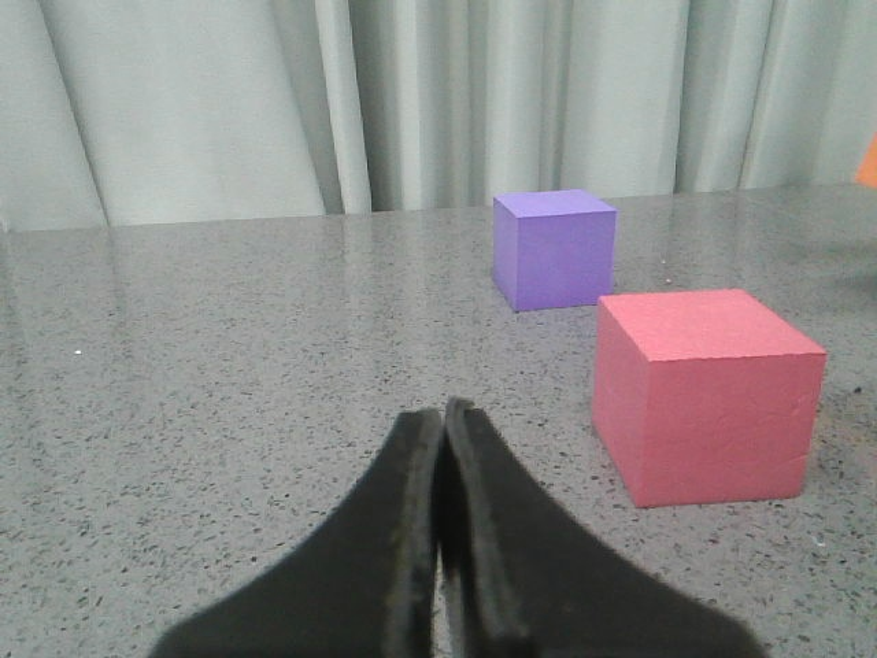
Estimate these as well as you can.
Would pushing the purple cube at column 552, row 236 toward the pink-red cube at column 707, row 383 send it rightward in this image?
yes
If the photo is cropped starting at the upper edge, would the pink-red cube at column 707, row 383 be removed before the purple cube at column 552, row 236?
no
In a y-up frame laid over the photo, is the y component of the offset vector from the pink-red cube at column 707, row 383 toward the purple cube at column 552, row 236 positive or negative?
positive
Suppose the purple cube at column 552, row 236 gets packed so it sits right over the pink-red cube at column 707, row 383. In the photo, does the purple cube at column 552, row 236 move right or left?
right
